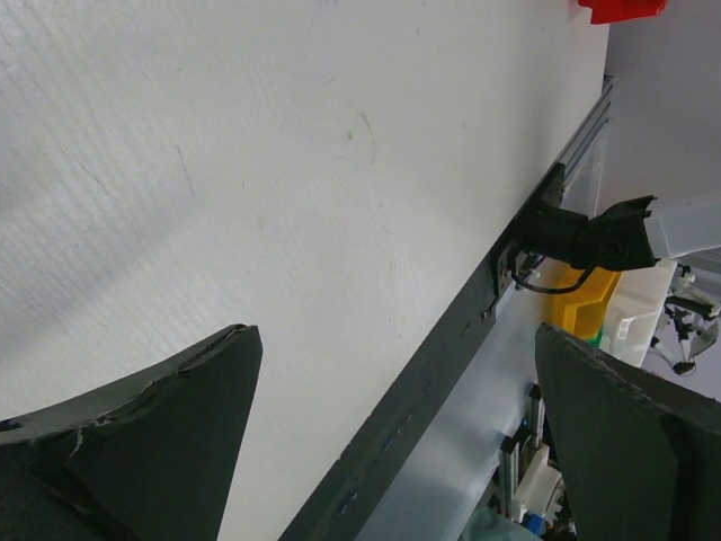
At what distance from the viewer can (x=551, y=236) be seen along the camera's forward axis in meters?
0.566

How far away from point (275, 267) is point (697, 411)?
227mm

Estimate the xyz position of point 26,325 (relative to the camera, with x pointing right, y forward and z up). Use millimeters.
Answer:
(-121, 186, -20)

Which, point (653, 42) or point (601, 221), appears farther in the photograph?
point (653, 42)

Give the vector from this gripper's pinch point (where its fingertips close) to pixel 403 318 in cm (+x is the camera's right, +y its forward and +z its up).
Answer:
(2.6, 26.6, -2.1)

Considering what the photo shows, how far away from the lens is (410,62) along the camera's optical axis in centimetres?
31.1

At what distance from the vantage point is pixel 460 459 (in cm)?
69.7

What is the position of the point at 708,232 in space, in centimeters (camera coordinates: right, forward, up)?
(33.4, 44.1, 3.6)

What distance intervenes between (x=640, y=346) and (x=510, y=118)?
67.1 centimetres

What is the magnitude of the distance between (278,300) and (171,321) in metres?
0.067

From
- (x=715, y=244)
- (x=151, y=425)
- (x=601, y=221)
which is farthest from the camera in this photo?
(x=601, y=221)

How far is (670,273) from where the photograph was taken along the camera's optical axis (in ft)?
2.648

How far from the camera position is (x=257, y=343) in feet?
0.492

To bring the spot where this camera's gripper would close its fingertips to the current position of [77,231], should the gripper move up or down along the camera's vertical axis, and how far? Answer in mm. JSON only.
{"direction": "up", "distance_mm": 34}

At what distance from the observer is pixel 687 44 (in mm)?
623

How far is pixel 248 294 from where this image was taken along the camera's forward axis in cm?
26.6

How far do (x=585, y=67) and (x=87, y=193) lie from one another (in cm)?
58.5

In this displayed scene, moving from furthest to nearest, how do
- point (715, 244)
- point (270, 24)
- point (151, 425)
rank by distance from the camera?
point (715, 244) → point (270, 24) → point (151, 425)

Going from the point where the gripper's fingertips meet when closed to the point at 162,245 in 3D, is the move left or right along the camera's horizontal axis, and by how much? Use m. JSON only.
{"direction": "left", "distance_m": 0.096}

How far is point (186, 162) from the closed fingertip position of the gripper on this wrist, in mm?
125

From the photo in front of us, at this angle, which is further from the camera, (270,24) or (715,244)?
(715,244)

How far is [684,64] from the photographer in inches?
25.25

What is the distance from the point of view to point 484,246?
508 millimetres

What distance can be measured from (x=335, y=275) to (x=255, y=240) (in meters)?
0.076

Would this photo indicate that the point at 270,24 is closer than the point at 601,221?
Yes

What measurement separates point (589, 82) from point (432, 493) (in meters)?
0.580

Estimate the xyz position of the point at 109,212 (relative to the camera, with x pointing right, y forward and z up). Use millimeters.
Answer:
(-96, 196, 22)
